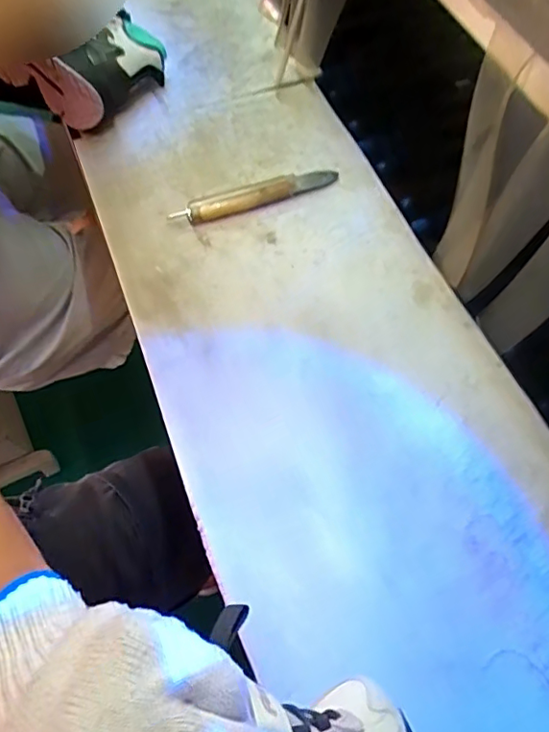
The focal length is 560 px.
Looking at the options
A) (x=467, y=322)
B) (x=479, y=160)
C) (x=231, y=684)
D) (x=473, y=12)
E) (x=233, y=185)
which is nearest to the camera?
(x=231, y=684)

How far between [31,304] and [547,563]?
0.658 m

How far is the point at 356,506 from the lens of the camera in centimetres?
45.0

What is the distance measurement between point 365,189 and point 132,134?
27.0 centimetres

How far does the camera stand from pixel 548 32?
0.362m

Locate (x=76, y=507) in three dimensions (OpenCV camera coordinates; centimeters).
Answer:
(-19.9, 14.2, 56.2)

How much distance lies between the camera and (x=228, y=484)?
45.5 centimetres

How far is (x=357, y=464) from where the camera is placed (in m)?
0.467

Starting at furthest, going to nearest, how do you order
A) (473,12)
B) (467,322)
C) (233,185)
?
1. (233,185)
2. (467,322)
3. (473,12)

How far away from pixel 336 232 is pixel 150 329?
216 millimetres

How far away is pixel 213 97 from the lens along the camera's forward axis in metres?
0.675

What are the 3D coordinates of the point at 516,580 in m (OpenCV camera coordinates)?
(0.183, 0.162, 0.423)

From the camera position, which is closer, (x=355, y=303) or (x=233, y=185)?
(x=355, y=303)

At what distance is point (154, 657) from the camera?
19.7 centimetres

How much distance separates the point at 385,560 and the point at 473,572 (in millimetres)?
67

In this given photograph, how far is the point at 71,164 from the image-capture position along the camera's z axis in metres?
0.884

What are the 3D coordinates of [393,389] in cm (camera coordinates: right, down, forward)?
(10.6, 2.1, 49.6)

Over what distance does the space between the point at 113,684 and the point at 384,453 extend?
1.052 ft

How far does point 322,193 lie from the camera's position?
604mm

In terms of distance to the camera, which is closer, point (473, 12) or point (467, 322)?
point (473, 12)

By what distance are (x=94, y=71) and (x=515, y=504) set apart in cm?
60.0

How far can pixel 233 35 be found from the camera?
76.3 cm

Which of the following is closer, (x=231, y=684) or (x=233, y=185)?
(x=231, y=684)
